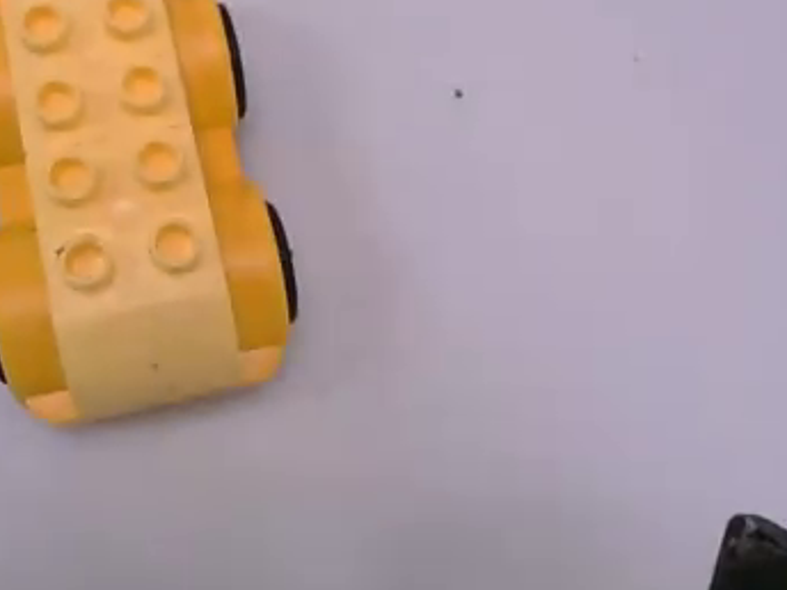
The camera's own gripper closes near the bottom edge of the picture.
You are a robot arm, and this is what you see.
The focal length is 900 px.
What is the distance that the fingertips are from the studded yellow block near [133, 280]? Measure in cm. Approx. 7.3 cm
